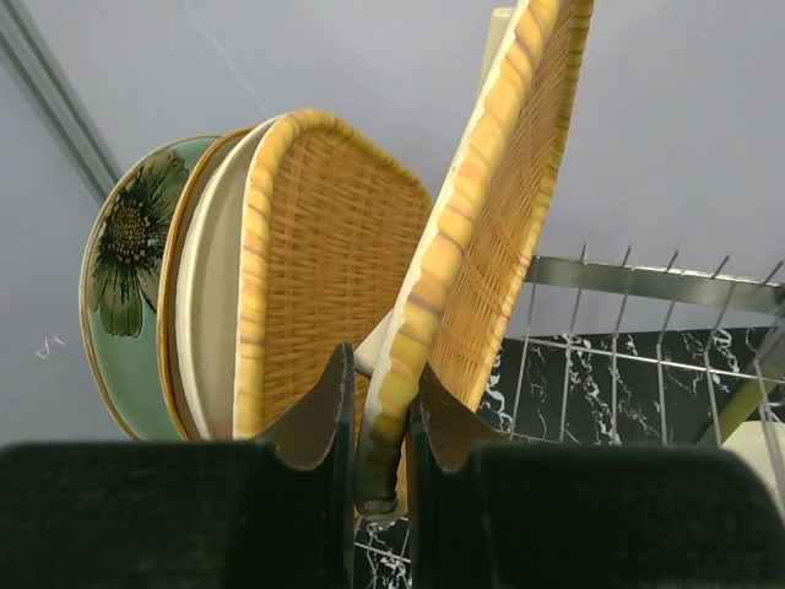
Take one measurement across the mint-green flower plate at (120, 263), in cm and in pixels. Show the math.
Real size ≈ 13.5 cm
Edge pixels: (122, 427), (156, 149)
Size in the image = √((156 - 122)² + (427 - 149)²) = 280 px
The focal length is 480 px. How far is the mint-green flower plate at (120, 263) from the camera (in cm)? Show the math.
Depth = focal length × real size / size in the image = 480 × 13.5 / 280 = 23.1 cm
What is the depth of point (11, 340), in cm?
43.4
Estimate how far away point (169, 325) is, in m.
0.199
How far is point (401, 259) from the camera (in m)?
0.322
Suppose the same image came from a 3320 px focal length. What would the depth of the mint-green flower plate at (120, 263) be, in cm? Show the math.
Depth = focal length × real size / size in the image = 3320 × 13.5 / 280 = 160.1 cm
